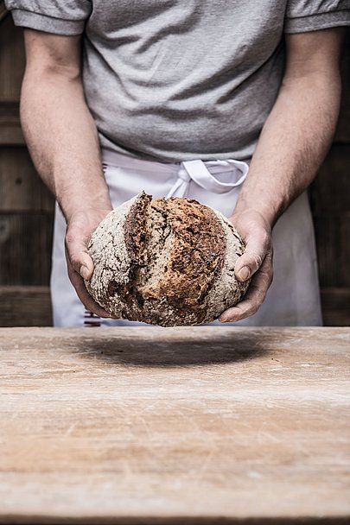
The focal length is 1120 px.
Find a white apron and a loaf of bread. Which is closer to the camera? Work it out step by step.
White apron: pixel (222, 197), depth: about 199.4 cm
Loaf of bread: pixel (165, 262), depth: about 161.6 cm
Depths: 161.6 < 199.4
Closer to the camera: loaf of bread
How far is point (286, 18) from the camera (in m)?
1.94
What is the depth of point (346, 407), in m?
1.46
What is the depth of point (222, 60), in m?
1.92
